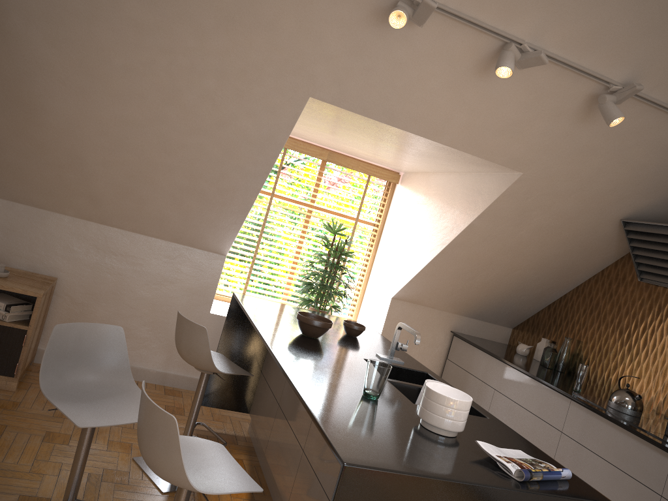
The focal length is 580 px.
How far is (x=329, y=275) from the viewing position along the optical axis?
193 inches

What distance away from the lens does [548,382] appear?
388 centimetres

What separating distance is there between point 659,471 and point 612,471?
304mm

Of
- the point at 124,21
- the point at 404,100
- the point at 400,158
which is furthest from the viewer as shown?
the point at 400,158

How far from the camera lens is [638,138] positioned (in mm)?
3386

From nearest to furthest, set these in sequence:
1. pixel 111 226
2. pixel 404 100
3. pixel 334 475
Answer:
pixel 334 475, pixel 404 100, pixel 111 226

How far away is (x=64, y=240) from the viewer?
4.14 m

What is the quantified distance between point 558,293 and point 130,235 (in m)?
3.44

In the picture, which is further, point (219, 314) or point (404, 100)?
point (219, 314)

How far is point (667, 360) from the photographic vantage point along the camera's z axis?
3777 mm

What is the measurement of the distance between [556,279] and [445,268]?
3.00 ft

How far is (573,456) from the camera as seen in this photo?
3518 millimetres

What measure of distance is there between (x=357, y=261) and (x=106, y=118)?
8.93 feet

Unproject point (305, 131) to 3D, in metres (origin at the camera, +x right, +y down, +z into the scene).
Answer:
(-0.22, -0.75, 4.57)

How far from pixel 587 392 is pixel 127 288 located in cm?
335

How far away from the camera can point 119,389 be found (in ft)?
7.98

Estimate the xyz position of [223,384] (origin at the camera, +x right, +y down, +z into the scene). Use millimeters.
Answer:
(-757, 1086, 3956)

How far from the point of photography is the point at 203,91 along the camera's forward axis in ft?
10.5

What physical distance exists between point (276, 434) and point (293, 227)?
2.19 m

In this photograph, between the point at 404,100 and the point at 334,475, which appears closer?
the point at 334,475

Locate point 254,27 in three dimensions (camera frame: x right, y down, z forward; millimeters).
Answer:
(-396, -982, 2864)

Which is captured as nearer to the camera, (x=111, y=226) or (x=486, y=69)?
(x=486, y=69)

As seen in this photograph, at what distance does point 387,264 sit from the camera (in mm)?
5193
